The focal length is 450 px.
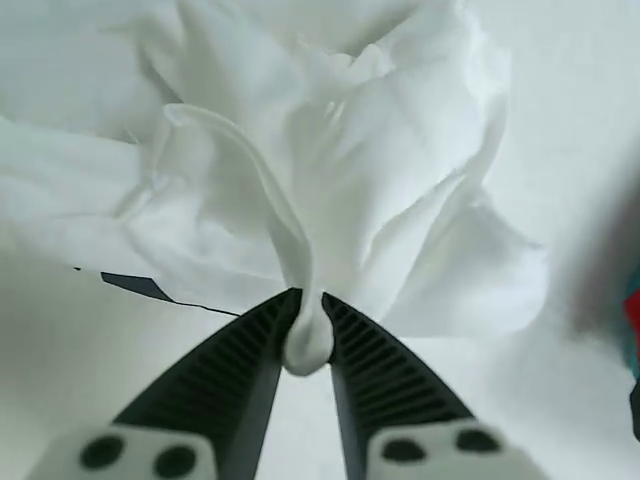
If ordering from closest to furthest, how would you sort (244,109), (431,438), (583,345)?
1. (431,438)
2. (244,109)
3. (583,345)

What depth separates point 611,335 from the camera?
0.670 feet

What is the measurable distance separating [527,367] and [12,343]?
0.760 ft

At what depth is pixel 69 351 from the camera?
0.201m

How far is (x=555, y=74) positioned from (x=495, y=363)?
0.126 meters

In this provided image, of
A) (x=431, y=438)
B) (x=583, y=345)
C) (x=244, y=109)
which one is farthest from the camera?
(x=583, y=345)

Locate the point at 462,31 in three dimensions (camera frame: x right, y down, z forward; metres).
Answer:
(0.049, -0.078, 0.168)

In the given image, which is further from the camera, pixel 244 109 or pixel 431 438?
pixel 244 109

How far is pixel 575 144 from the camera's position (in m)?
0.185

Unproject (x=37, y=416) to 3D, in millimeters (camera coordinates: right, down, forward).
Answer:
(-136, 81, 208)

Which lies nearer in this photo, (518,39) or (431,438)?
(431,438)

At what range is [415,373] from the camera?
0.321ft

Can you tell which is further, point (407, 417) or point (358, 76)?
point (358, 76)

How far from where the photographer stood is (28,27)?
0.558ft

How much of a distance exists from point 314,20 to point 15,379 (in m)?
0.203

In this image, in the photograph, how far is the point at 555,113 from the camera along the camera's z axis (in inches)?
7.15

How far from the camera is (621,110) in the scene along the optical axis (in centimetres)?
18.2

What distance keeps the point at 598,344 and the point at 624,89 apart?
0.110 meters

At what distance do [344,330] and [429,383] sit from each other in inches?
1.15

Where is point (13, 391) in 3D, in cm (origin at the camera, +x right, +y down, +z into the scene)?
(-14.5, 6.9, 20.5)

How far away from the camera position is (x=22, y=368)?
20.3 centimetres

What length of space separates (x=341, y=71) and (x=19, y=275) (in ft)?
0.523

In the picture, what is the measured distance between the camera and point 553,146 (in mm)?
185
